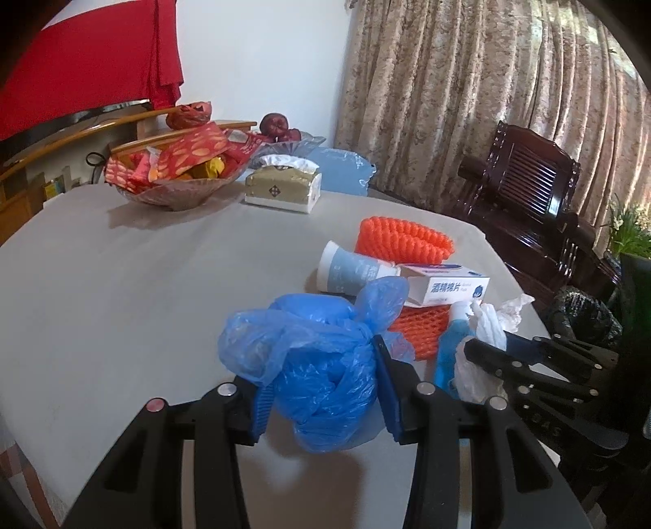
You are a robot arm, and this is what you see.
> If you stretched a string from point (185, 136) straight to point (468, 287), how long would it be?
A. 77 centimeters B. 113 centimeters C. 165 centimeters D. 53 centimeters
D
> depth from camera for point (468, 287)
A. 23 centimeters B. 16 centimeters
A
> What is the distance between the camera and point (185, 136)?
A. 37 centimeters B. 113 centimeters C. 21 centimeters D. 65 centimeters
A
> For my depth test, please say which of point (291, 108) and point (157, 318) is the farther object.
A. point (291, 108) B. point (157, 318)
A
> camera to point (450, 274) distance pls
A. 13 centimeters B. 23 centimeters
B
